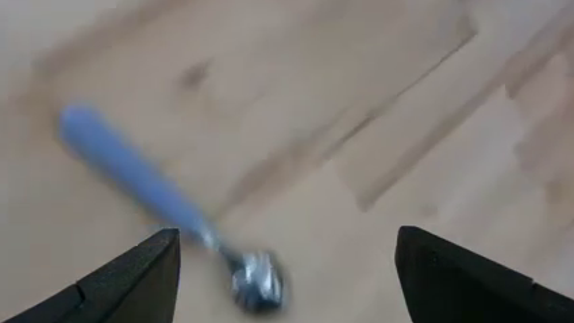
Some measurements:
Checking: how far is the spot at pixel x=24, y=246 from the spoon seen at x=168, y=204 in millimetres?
70 millimetres.
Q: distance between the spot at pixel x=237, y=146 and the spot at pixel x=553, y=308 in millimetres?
194 millimetres.
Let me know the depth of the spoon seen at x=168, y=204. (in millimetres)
222 millimetres.
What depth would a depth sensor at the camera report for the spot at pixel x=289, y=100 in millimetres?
263 millimetres.
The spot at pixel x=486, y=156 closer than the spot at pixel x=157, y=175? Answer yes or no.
No.
